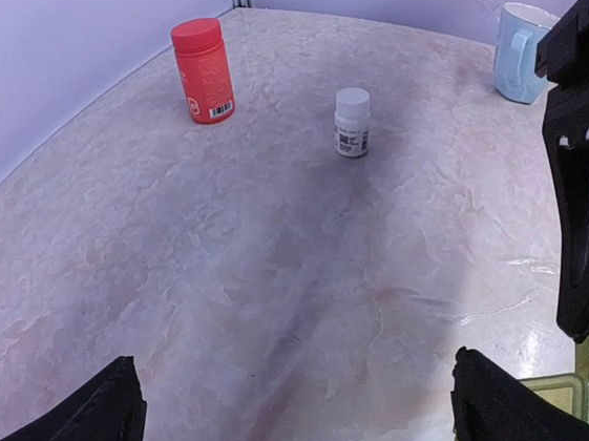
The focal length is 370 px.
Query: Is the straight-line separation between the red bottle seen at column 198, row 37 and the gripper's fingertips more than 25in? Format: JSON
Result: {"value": false}
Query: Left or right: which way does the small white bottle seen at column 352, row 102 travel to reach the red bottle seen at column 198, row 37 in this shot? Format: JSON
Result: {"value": "left"}
